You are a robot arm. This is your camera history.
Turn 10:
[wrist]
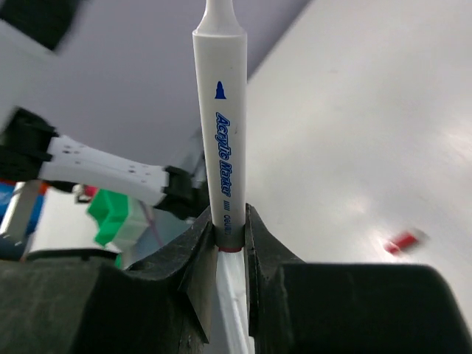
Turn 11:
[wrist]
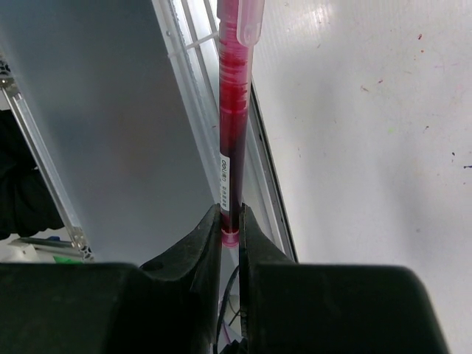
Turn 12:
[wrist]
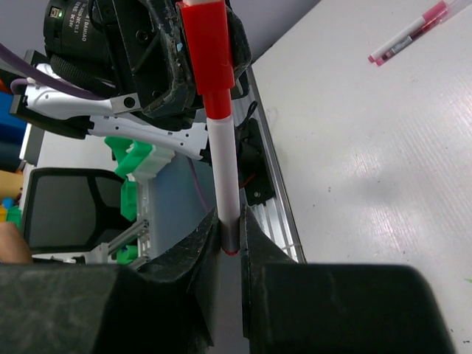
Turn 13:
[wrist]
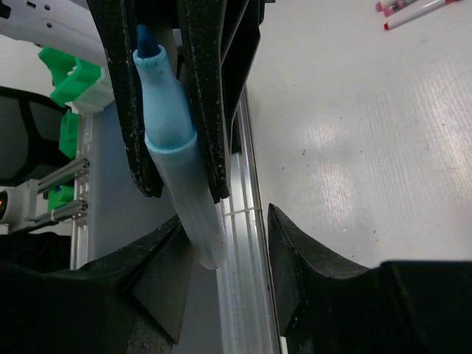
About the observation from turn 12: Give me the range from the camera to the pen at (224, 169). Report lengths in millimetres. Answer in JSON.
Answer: {"result_mm": 106}
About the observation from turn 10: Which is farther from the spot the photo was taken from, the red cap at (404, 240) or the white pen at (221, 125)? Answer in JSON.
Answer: {"result": "red cap"}
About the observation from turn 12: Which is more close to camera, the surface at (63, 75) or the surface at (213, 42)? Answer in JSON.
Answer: {"result": "surface at (213, 42)"}
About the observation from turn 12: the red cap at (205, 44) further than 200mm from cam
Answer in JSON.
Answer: {"result": false}
